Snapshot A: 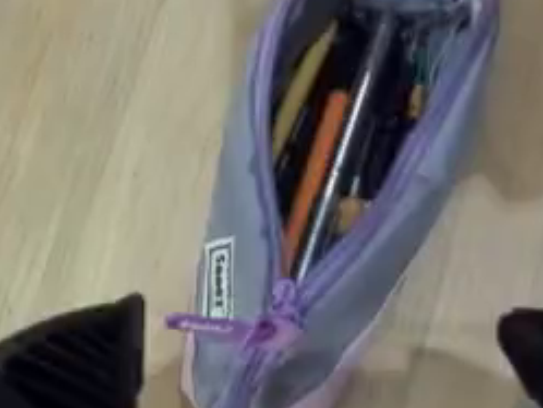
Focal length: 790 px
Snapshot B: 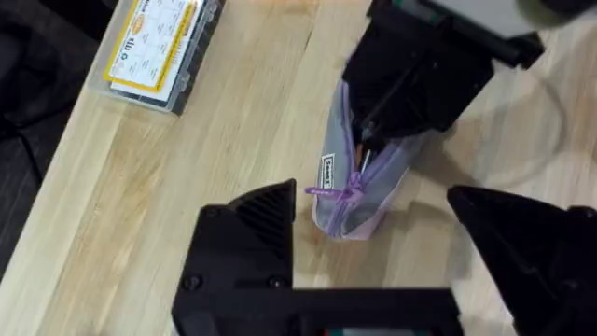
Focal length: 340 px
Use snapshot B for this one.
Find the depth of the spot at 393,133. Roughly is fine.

27 centimetres

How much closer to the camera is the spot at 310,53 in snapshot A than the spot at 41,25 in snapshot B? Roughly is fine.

122 centimetres

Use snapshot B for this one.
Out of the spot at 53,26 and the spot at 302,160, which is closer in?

the spot at 302,160

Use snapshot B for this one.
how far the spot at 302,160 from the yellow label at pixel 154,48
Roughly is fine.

25 centimetres

